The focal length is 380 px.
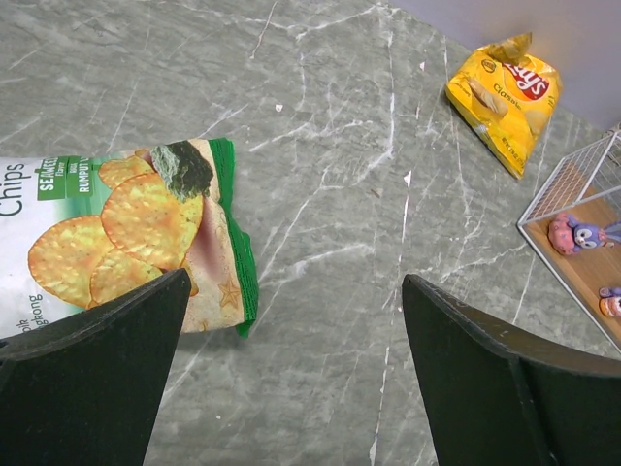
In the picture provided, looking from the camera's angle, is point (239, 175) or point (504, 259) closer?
point (239, 175)

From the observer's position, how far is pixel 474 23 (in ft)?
1.91

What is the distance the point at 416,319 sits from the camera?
0.424 feet

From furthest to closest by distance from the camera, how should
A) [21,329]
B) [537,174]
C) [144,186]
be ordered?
[537,174] > [144,186] > [21,329]

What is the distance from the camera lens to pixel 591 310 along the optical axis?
51.5 cm

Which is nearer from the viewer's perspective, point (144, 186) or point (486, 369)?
point (486, 369)

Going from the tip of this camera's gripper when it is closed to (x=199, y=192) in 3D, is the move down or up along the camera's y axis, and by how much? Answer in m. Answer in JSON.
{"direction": "up", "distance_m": 0.049}

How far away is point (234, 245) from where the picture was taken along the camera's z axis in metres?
0.28

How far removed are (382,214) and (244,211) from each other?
0.529ft

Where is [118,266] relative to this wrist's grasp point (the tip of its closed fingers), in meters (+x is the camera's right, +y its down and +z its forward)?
(-0.110, 0.001, 0.080)

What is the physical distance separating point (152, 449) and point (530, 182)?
579 millimetres

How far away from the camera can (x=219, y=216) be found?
0.910 ft

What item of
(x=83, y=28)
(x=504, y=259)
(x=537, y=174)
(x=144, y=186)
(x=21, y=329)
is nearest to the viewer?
(x=21, y=329)

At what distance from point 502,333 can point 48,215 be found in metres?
0.25

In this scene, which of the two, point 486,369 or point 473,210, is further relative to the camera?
point 473,210

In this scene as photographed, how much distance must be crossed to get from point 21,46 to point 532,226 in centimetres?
60.8

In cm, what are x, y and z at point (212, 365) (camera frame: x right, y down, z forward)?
(-8.1, 10.9, 31.8)

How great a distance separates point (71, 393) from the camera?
0.08m

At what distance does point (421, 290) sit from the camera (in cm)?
12.5

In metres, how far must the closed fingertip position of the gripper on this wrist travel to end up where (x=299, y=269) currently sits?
0.23

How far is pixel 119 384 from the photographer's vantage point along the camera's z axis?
0.10 meters

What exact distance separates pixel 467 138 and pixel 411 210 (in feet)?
0.55

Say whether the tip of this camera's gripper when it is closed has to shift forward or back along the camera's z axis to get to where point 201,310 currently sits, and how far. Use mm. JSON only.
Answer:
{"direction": "forward", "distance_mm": 106}

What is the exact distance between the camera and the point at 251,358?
0.33 meters

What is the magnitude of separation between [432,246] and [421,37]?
1.084 ft

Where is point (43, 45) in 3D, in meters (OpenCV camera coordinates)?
(-0.243, -0.174, 0.343)

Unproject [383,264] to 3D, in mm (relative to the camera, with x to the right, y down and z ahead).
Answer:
(81, 32, 415)
